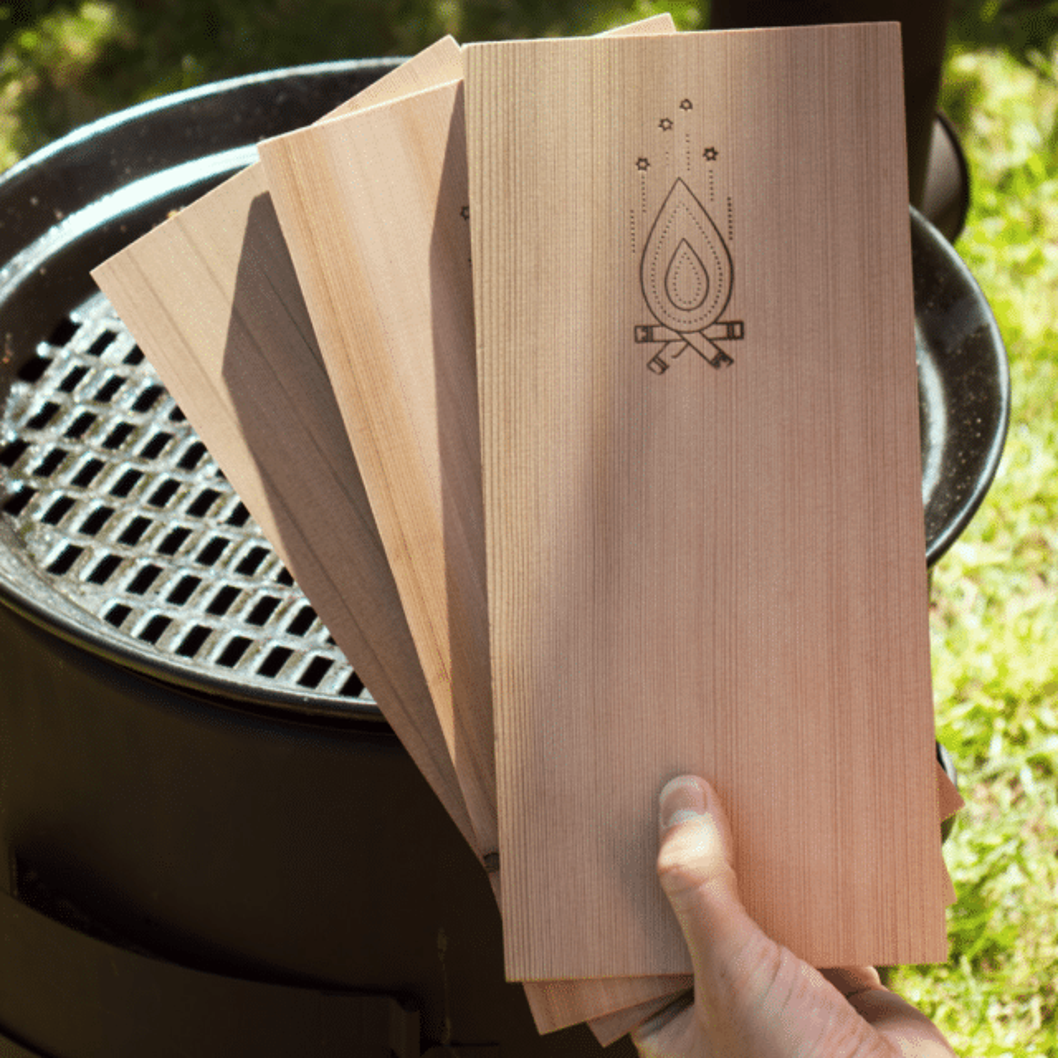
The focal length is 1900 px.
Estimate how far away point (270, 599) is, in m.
0.700
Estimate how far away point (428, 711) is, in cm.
59.2
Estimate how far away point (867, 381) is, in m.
0.566
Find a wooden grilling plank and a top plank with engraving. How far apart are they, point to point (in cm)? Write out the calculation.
Wooden grilling plank: pixel (414, 402), depth ~ 58.8 cm
Top plank with engraving: pixel (705, 486), depth ~ 56.6 cm
Difference across the image ~ 9.2 cm
Depth difference = 58.8 - 56.6 = 2.2 cm
Total distance = sqrt(difference across the image**2 + depth difference**2) = sqrt(9.2**2 + 2.2**2) = 9.5 cm
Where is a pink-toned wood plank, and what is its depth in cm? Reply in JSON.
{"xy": [303, 445], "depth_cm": 61.3}
